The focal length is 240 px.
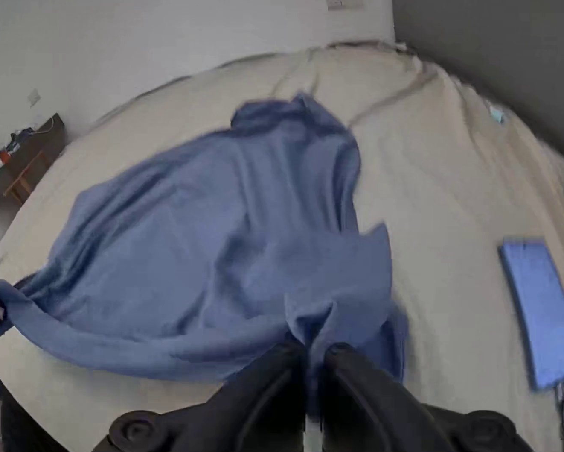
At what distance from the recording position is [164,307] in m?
0.242

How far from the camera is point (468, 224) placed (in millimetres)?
226

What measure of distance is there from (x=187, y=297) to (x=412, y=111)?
497 mm

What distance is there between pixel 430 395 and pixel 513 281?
0.146m

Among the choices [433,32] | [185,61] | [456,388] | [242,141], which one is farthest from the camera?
[185,61]

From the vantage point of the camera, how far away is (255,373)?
74 mm

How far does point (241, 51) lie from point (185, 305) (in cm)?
130.1

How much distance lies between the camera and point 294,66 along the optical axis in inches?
31.00

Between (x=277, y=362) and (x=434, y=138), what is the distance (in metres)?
0.413

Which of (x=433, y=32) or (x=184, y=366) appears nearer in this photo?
(x=184, y=366)

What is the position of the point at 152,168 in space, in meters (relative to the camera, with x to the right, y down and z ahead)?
(-0.260, -0.115, 0.437)

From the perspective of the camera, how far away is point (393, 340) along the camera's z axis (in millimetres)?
169

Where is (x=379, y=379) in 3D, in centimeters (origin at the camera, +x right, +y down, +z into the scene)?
(3.0, 4.9, 6.3)

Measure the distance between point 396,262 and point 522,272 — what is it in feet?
0.485

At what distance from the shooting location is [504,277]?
0.577 feet

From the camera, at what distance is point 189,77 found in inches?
44.54

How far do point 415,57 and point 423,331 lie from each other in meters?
1.019

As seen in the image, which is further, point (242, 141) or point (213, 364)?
point (242, 141)

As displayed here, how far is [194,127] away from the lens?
55.5cm

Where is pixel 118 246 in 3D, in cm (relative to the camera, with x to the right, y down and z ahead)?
(-25.0, 2.9, 31.9)

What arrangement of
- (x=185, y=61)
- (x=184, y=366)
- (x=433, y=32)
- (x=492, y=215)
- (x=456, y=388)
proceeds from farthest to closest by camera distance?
(x=185, y=61), (x=433, y=32), (x=492, y=215), (x=184, y=366), (x=456, y=388)

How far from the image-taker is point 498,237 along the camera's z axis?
20.4cm

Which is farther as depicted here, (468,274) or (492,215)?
(492,215)
